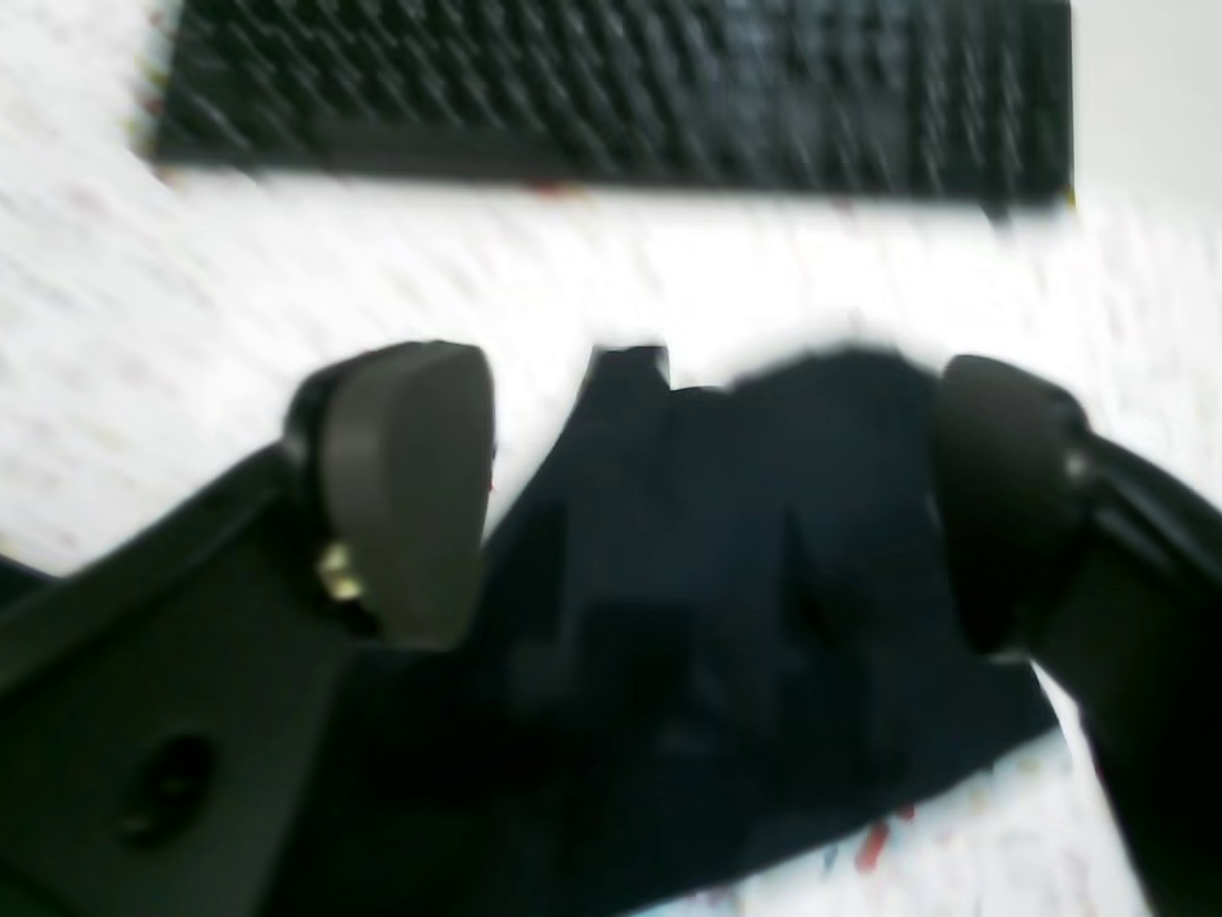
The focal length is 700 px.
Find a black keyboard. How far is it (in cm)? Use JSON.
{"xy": [836, 97], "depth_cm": 32.6}
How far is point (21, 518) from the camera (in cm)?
27.9
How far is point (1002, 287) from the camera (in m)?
0.332
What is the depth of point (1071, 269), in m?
0.336
